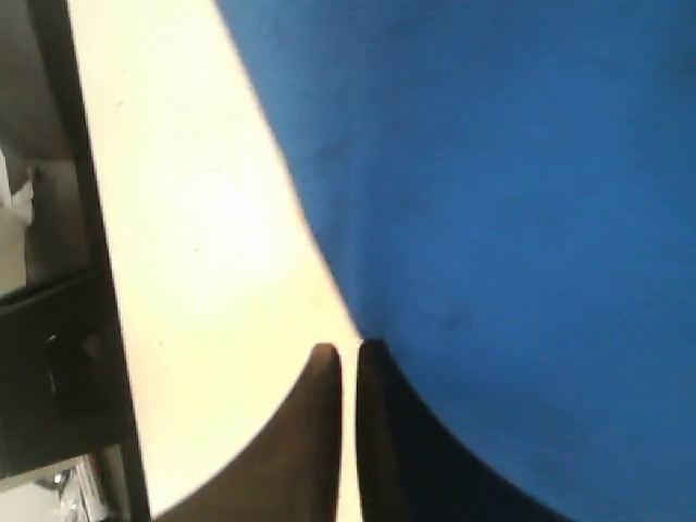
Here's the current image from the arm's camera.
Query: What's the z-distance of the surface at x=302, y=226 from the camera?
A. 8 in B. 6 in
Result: B
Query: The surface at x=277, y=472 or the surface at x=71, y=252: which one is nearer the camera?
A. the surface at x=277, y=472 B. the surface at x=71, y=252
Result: A
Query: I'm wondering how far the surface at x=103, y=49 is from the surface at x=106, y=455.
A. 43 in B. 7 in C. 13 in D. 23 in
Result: B
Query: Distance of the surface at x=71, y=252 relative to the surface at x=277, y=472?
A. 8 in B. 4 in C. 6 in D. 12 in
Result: A
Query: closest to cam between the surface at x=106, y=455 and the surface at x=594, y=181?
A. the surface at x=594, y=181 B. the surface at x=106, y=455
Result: A
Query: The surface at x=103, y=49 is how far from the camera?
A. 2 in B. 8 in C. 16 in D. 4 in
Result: B
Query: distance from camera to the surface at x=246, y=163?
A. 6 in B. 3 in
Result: A
